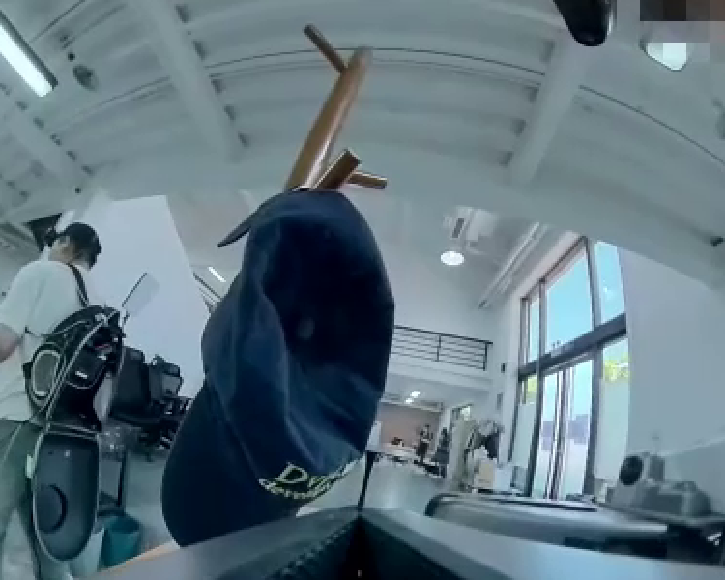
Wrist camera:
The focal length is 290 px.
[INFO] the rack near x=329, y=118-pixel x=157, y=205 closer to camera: the rack near x=329, y=118
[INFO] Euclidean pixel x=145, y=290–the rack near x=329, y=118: 9.5 ft
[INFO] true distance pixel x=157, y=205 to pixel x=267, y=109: 8.0 ft
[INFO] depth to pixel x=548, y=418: 14.0 ft
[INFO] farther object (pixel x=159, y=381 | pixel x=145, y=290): pixel x=159, y=381
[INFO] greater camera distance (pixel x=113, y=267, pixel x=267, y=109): pixel x=113, y=267
